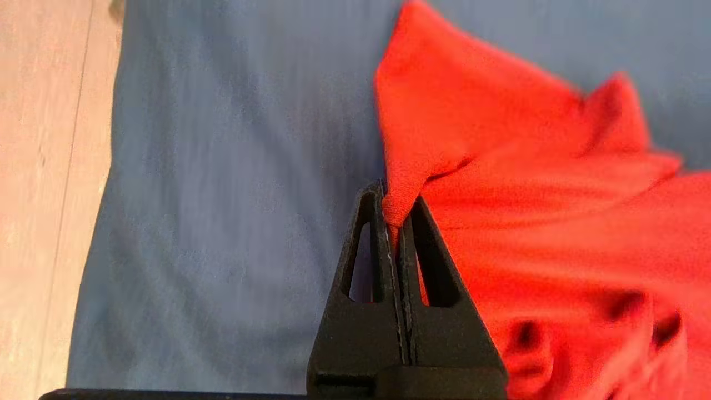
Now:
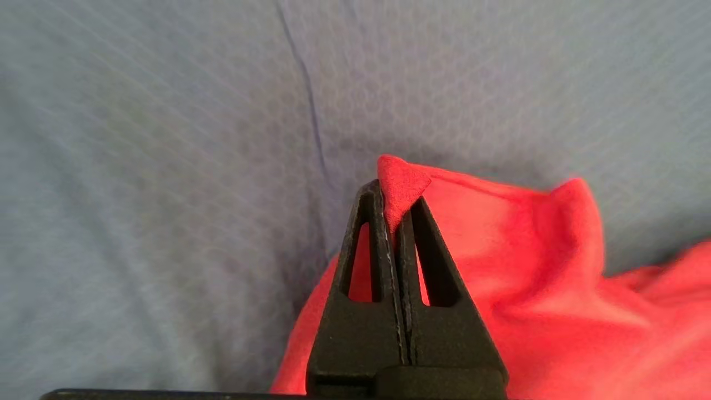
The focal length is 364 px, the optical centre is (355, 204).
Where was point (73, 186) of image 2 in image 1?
[287, 170]
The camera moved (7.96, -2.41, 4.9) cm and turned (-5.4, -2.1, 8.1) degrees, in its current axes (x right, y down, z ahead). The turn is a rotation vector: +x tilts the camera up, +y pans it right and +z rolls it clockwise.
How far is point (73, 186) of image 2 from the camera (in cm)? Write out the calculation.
Same point in image 1: (287, 170)
Lens distortion: small
With the camera's turn undone = (287, 170) rotated by (5.4, 2.1, -8.1) degrees = (293, 145)
Parallax in x = 293 − 73 = 220 px
Pixels from centre = 293 − 355 = -62 px
Depth = (focal length × move right − pixels from centre × move ahead) / parallax = (364 × 7.96 − (-62) × 4.9) / 220 = (2897.44 − (-303.8)) / 220 = 3201.24 / 220 = 14.6 cm
